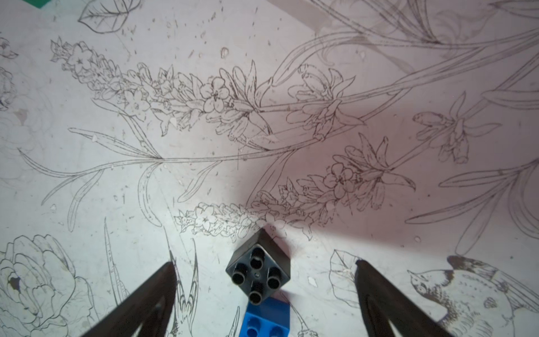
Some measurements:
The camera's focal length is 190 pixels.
Query: What horizontal-and-vertical displacement aligns the gripper with the blue brick located at (x=267, y=321)? Give it in cm.
Result: 0.1 centimeters right and 5.9 centimeters down, roughly.
Query: How much left-right adjustment before the fingers are lined up with the black brick located at (x=258, y=274)? Give it in cm.
Result: It comes to 0.5 centimeters left.
Query: By how much should the gripper move forward to bring its tips level with the black brick located at (x=258, y=274)? Give it in cm.
Result: About 1.9 centimeters, forward only.
